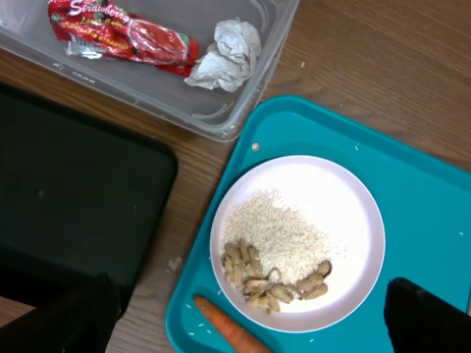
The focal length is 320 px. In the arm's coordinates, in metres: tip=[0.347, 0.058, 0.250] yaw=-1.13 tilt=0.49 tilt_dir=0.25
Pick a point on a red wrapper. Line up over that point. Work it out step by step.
Red wrapper: pixel (105, 30)
Going straight down, the gripper lands at: (228, 215)
Gap right in the image ≈ -0.122 m
Gap up in the image ≈ 0.178 m
Image right, in the arm's axes = (cos(yaw), sin(yaw)) = (cos(-1.13), sin(-1.13)) = (0.427, -0.904)
Image up, in the arm's axes = (-sin(yaw), cos(yaw)) = (0.904, 0.427)
Move = gap right · image right + gap up · image up = -0.122 · (0.427, -0.904) + 0.178 · (0.904, 0.427) = (0.109, 0.186) m
Target = tip + move = (0.347, 0.058) + (0.109, 0.186) = (0.456, 0.244) m
Distance to move = √(0.109² + 0.186²) = 0.216 m
Already lined up (within 0.02 m)? 0.216 ≥ 0.02, so no
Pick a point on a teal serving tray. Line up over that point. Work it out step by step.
Teal serving tray: pixel (434, 200)
Going straight down, the gripper lands at: (228, 215)
Gap right in the image ≈ 0.238 m
Gap up in the image ≈ 0.016 m
Image right, in the arm's axes = (cos(yaw), sin(yaw)) = (cos(-1.13), sin(-1.13)) = (0.427, -0.904)
Image up, in the arm's axes = (-sin(yaw), cos(yaw)) = (0.904, 0.427)
Move = gap right · image right + gap up · image up = 0.238 · (0.427, -0.904) + 0.016 · (0.904, 0.427) = (0.116, -0.208) m
Target = tip + move = (0.347, 0.058) + (0.116, -0.208) = (0.463, -0.150) m
Distance to move = √(0.116² + (-0.208)²) = 0.238 m
Already lined up (within 0.02 m)? 0.238 ≥ 0.02, so no
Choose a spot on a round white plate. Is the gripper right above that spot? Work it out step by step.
Round white plate: pixel (318, 187)
Going straight down, the gripper lands at: (228, 215)
Gap right in the image ≈ 0.098 m
Gap up in the image ≈ 0.030 m
Image right, in the arm's axes = (cos(yaw), sin(yaw)) = (cos(-1.13), sin(-1.13)) = (0.427, -0.904)
Image up, in the arm's axes = (-sin(yaw), cos(yaw)) = (0.904, 0.427)
Move = gap right · image right + gap up · image up = 0.098 · (0.427, -0.904) + 0.030 · (0.904, 0.427) = (0.069, -0.076) m
Target = tip + move = (0.347, 0.058) + (0.069, -0.076) = (0.416, -0.018) m
Distance to move = √(0.069² + (-0.076)²) = 0.103 m
Lined up (within 0.02 m)? 0.103 ≥ 0.02, so no
